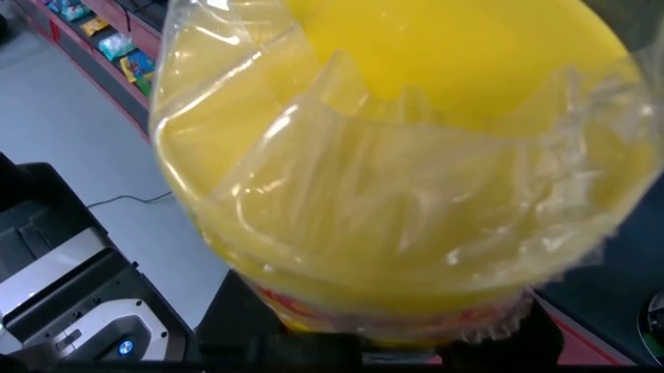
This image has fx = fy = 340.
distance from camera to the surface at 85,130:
5.5 feet
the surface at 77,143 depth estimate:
5.4 feet
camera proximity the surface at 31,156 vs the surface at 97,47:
The surface at 97,47
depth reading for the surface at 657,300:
0.8 feet
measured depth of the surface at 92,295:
1.5 feet
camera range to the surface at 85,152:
5.3 feet
